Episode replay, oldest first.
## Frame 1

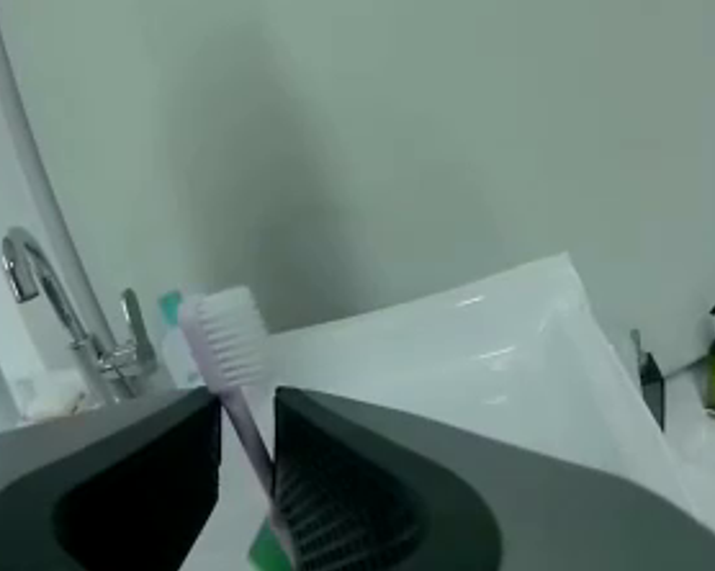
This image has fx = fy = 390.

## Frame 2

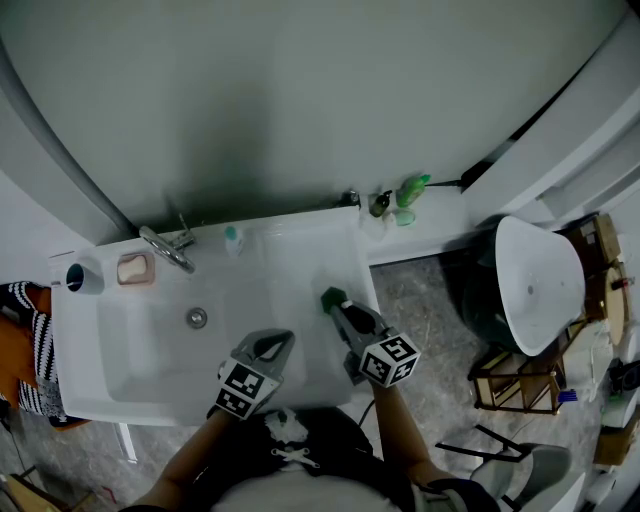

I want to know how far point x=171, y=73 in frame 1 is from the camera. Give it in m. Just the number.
0.487
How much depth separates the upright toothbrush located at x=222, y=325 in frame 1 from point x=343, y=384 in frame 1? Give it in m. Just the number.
0.289
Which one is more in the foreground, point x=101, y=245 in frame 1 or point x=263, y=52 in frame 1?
point x=263, y=52 in frame 1
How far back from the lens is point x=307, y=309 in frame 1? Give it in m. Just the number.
0.613
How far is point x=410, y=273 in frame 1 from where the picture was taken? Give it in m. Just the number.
0.573
